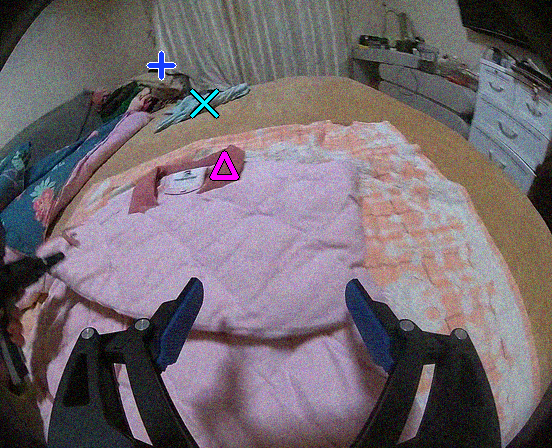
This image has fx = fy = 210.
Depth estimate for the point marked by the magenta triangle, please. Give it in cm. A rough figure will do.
about 33 cm
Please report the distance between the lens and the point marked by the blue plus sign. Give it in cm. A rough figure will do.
about 166 cm
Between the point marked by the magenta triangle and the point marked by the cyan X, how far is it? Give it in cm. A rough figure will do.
about 75 cm
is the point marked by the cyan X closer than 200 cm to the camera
yes
